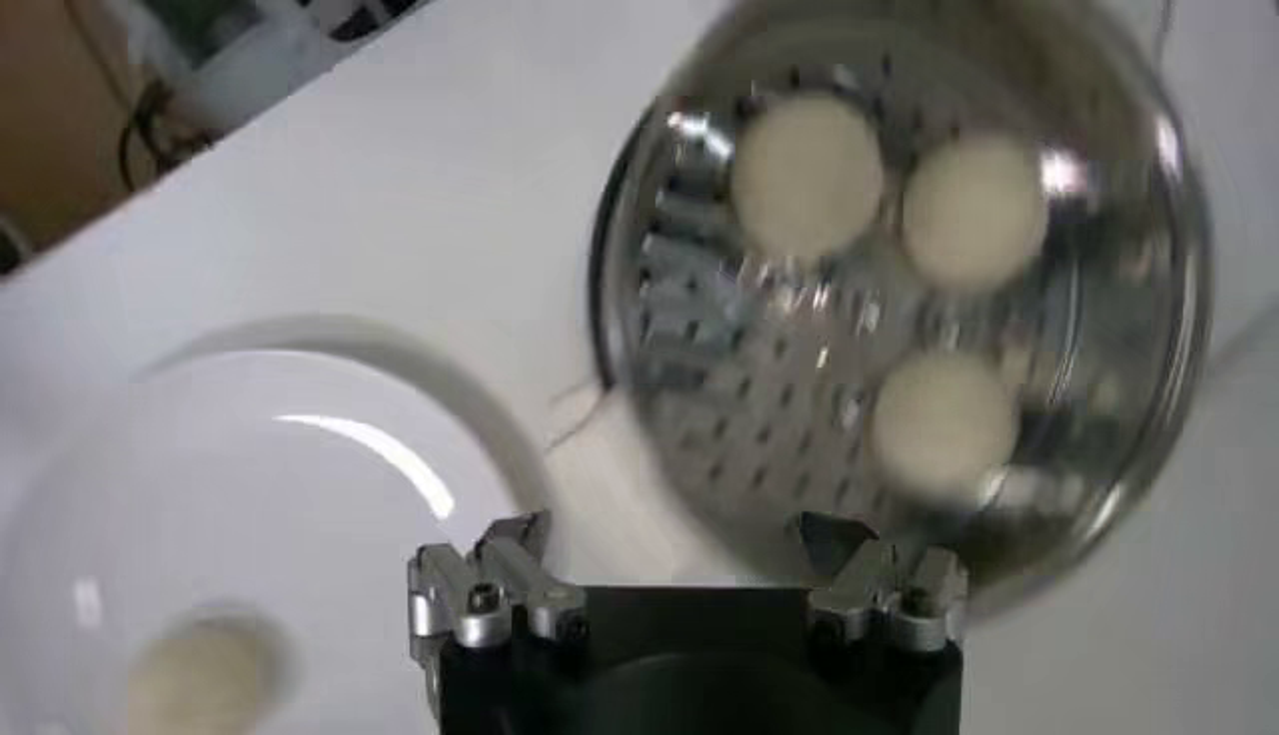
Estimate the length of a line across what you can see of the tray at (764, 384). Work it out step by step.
Physical size ~ 29.1 cm
Edges: (594, 305), (1208, 305)
Apparent size = 1208 - 594 = 614 px
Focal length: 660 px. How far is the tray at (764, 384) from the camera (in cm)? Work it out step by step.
Depth = focal length * physical size / apparent size = 660 * 29.1 / 614 = 31.3 cm
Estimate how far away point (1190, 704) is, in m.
0.56
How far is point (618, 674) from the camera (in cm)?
13.3
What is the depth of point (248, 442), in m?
0.42
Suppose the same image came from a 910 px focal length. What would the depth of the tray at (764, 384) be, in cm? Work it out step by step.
Depth = focal length * physical size / apparent size = 910 * 29.1 / 614 = 43.1 cm
